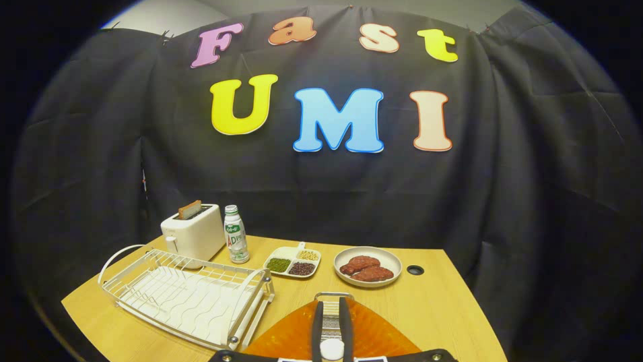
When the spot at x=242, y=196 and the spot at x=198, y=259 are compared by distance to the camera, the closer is the spot at x=198, y=259.
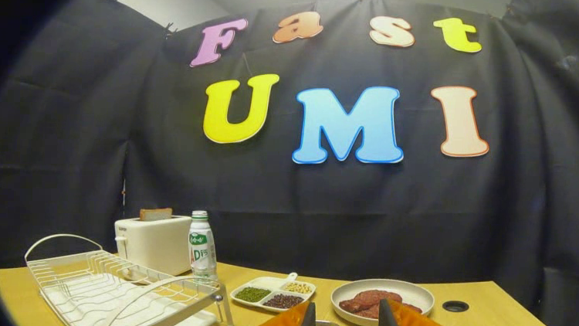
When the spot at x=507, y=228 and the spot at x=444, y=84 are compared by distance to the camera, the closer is the spot at x=507, y=228.
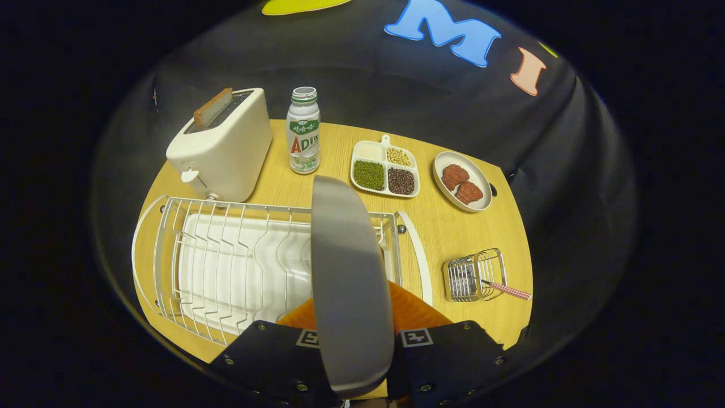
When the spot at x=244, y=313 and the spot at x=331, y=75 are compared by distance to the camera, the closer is the spot at x=244, y=313.
